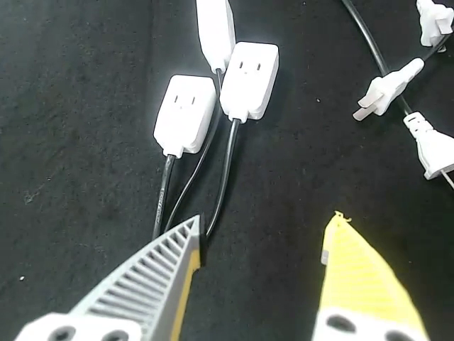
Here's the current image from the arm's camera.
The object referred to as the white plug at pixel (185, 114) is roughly five centimetres long.
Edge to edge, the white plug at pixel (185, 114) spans three centimetres.
